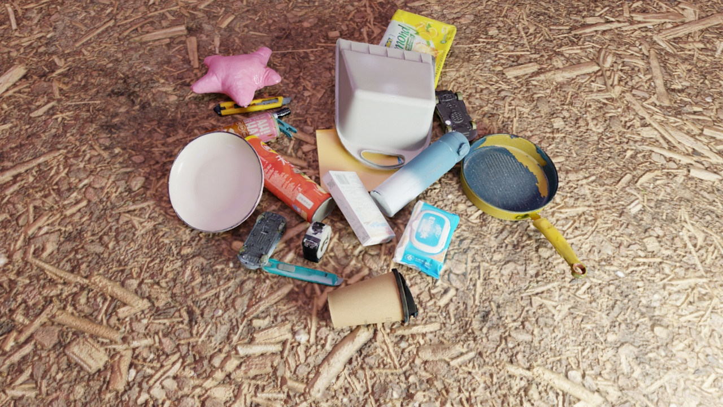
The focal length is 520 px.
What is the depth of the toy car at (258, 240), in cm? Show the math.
Edges: (276, 213), (247, 267)
Physical size parallel to the image plane ≈ 11.3 cm
Size in pixels = sqrt((276 - 247)^2 + (267 - 213)^2) = 61 px
Distance from the camera = focal length * physical size / size in pixels = 520 * 11.3 / 61 = 96.3 cm
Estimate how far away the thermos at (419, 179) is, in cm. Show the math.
Edges: (377, 206), (466, 137)
Physical size parallel to the image plane ≈ 22.1 cm
Size in pixels = sqrt((466 - 377)^2 + (206 - 137)^2) = 113 px
Distance from the camera = focal length * physical size / size in pixels = 520 * 22.1 / 113 = 101.7 cm
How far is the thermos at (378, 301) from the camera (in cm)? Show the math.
Edges: (331, 320), (410, 292)
Physical size parallel to the image plane ≈ 14.3 cm
Size in pixels = sqrt((410 - 331)^2 + (320 - 292)^2) = 84 px
Distance from the camera = focal length * physical size / size in pixels = 520 * 14.3 / 84 = 88.5 cm
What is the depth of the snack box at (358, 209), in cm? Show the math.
Edges: (334, 171), (381, 243)
Physical size parallel to the image plane ≈ 16.1 cm
Size in pixels = sqrt((381 - 334)^2 + (243 - 171)^2) = 86 px
Distance from the camera = focal length * physical size / size in pixels = 520 * 16.1 / 86 = 97.3 cm
